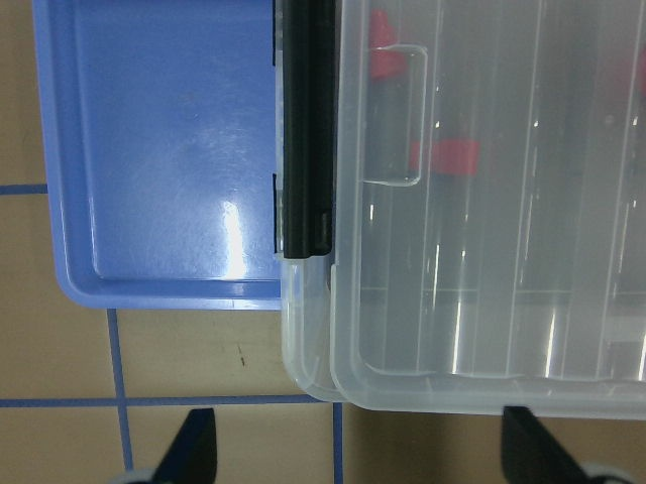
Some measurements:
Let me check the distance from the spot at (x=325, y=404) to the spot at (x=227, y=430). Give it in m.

0.114

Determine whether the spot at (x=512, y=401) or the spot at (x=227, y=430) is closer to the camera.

spot at (x=512, y=401)

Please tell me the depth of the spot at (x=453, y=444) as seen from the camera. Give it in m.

0.516

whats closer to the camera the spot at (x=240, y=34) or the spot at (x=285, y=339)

spot at (x=285, y=339)

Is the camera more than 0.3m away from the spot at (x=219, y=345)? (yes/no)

yes

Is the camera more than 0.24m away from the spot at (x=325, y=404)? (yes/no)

yes

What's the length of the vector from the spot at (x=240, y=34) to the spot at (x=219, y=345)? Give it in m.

0.317

